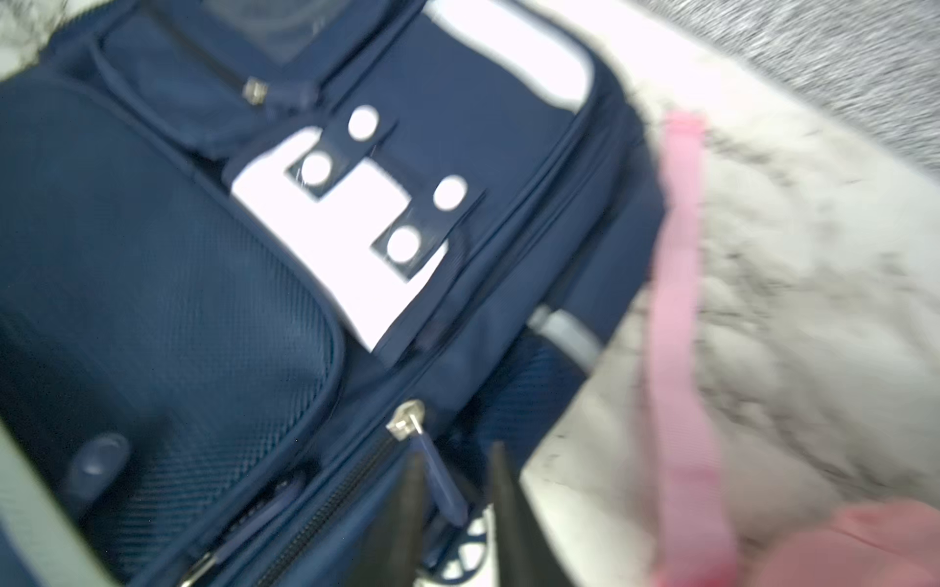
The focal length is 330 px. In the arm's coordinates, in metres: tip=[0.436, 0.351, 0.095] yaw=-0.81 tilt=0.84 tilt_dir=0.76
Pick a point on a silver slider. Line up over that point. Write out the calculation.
Silver slider: pixel (408, 420)
Going straight down, the gripper lands at: (463, 461)
Offset right in the picture ~ -0.022 m
Offset up in the picture ~ 0.014 m
Picture right, in the arm's axes = (cos(yaw), sin(yaw)) = (cos(-0.81), sin(-0.81)) = (0.689, -0.724)
Picture up, in the arm's axes = (-sin(yaw), cos(yaw)) = (0.724, 0.689)
Move = offset right * picture right + offset up * picture up = -0.022 * (0.689, -0.724) + 0.014 * (0.724, 0.689) = (-0.005, 0.026) m
New position = tip + move = (0.436, 0.351) + (-0.005, 0.026) = (0.431, 0.377) m
Length of the move = sqrt((-0.005)**2 + 0.026**2) = 0.026 m
Lined up already (within 0.02 m)? 0.026 >= 0.02, so no
